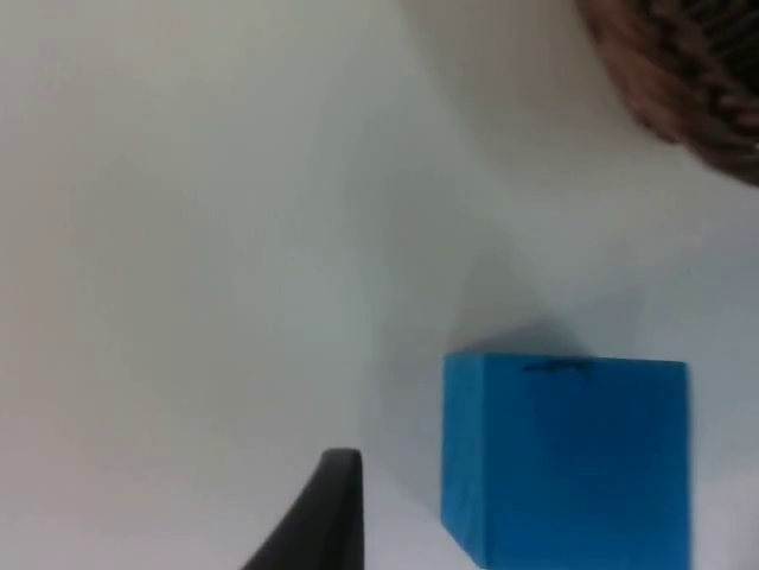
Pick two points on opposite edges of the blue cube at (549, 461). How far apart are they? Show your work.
True span ≈ 6.5 cm
Edge pixels: (442, 461), (688, 461)
Apparent span = 688 − 442 = 246 px
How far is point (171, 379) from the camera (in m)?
0.210
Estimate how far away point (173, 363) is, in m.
0.210
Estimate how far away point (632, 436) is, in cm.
16.9
